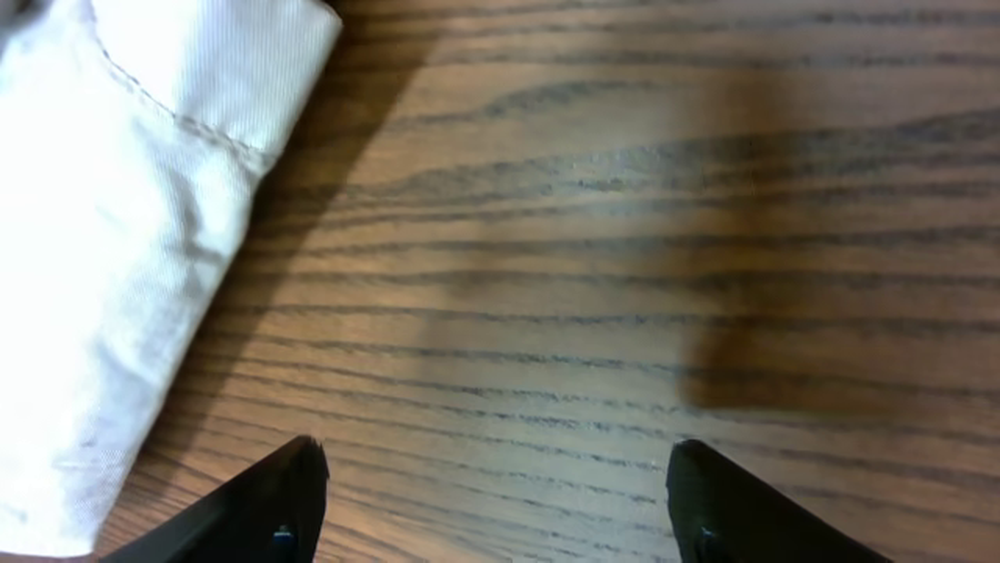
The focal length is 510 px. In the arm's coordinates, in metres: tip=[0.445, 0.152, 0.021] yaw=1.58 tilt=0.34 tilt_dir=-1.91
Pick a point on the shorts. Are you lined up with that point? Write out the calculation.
Shorts: pixel (127, 204)
Going straight down, the gripper lands at: (535, 387)
Error right in the image ≈ -0.094 m
Error up in the image ≈ 0.043 m
Image right, in the arm's axes = (cos(yaw), sin(yaw)) = (cos(1.58), sin(1.58)) = (-0.009, 1.000)
Image up, in the arm's axes = (-sin(yaw), cos(yaw)) = (-1.000, -0.009)
Move = error right × image right + error up × image up = -0.094 × (-0.009, 1.000) + 0.043 × (-1.000, -0.009) = (-0.042, -0.094) m
Target = tip + move = (0.445, 0.152) + (-0.042, -0.094) = (0.403, 0.058) m
Distance to move = √((-0.042)² + (-0.094)²) = 0.103 m
Lined up (within 0.02 m)? 0.103 ≥ 0.02, so no
